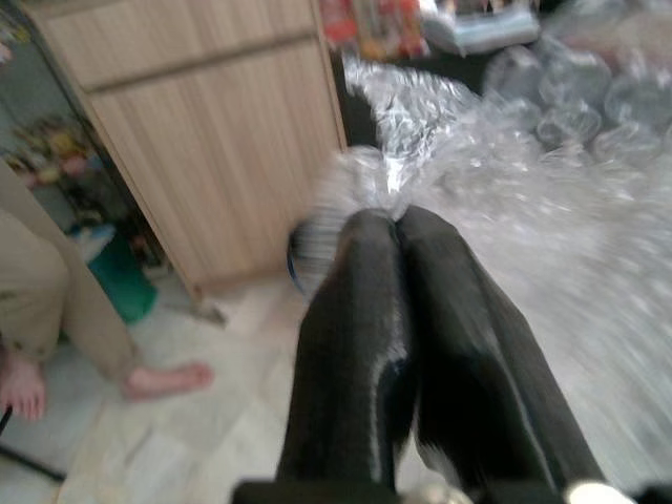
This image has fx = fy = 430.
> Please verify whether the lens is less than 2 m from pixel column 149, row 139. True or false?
true
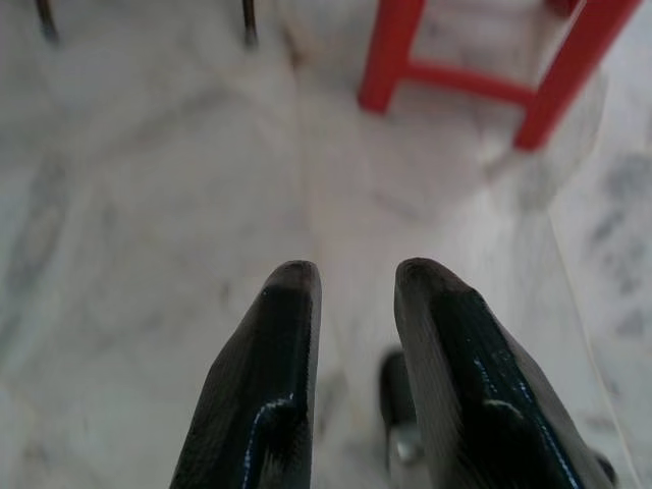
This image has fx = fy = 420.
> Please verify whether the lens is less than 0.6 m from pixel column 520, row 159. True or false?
false
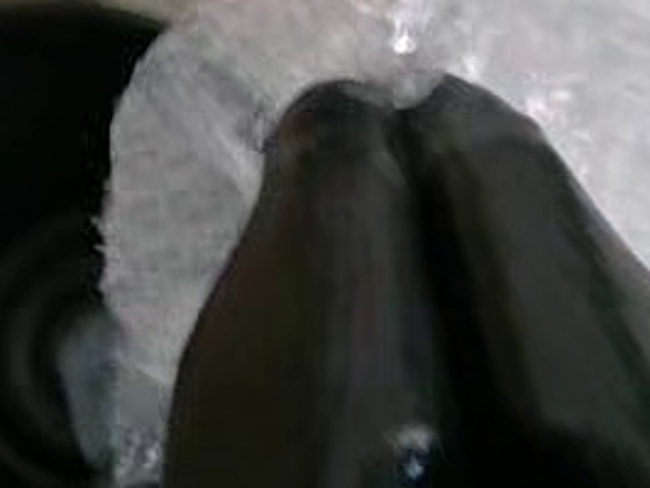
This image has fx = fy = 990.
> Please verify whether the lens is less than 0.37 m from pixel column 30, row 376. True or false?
false
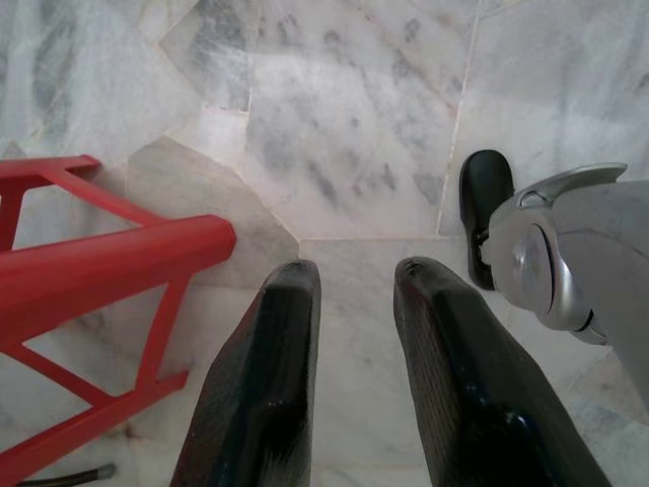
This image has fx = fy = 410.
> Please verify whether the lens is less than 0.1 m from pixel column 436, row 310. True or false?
true
